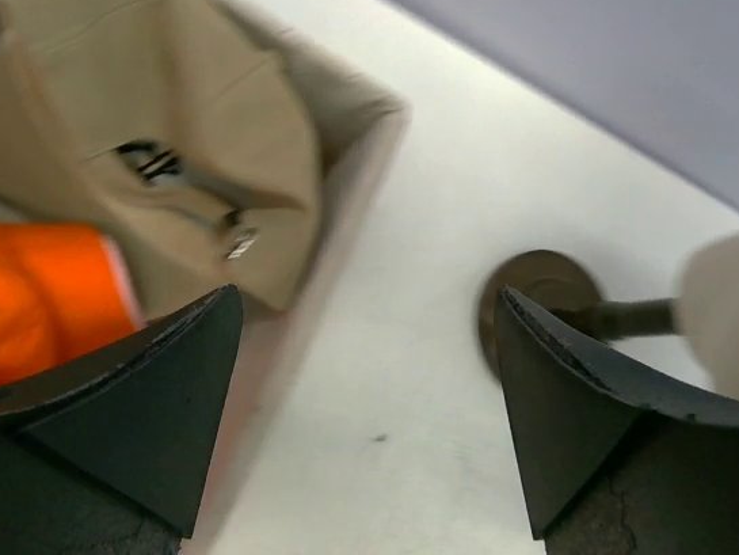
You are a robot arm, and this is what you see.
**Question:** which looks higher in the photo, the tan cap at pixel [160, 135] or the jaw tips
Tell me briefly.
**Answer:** In the photo, the tan cap at pixel [160, 135] appears higher than the jaw tips.

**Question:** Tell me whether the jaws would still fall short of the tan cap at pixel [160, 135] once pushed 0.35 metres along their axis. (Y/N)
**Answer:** N.

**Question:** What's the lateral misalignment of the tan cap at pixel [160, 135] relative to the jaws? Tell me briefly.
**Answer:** About 0.137 metres to the left.

